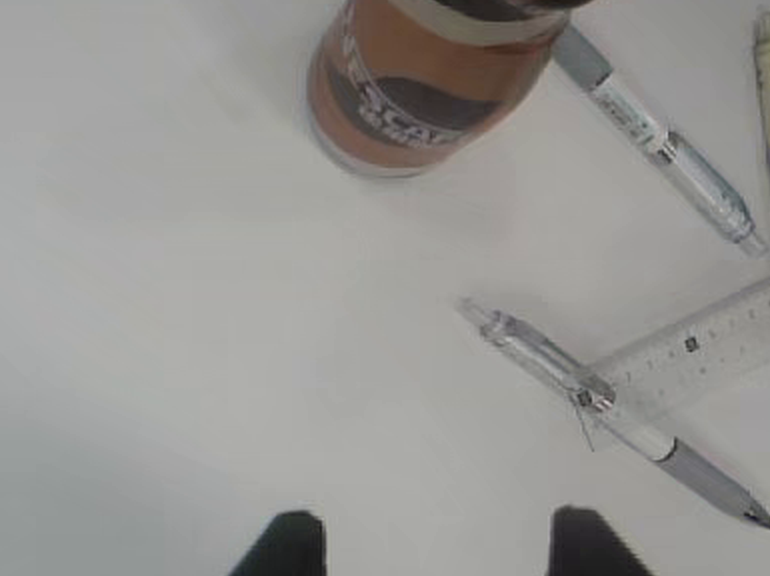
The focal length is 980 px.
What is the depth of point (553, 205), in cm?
36.9
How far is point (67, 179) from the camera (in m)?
0.311
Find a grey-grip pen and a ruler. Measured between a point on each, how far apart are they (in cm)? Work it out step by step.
Grey-grip pen: pixel (653, 137), depth: about 37.9 cm
Ruler: pixel (737, 335), depth: about 39.1 cm
Offset across the image: about 8.4 cm
Depth offset = 39.1 - 37.9 = 1.2 cm
Distance = sqrt(offset across the image^2 + depth offset^2) = sqrt(8.4^2 + 1.2^2) = 8.5 cm
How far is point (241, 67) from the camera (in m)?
0.334
